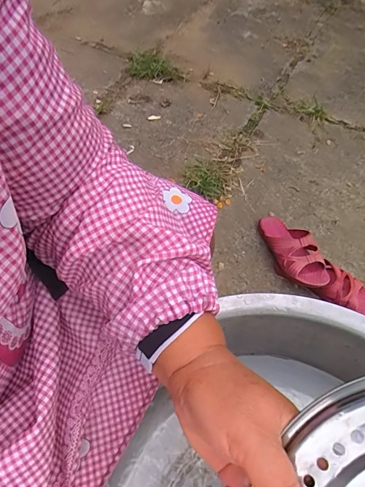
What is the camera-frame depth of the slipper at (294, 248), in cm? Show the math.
Opposite edges: (275, 217), (312, 288)
Real size parallel to the image plane ≈ 19.9 cm
Apparent size = sqrt((312 - 275)^2 + (288 - 217)^2) = 80 px
Focal length ≈ 340 px
Depth = focal length * real size / apparent size = 340 * 19.9 / 80 = 84.6 cm
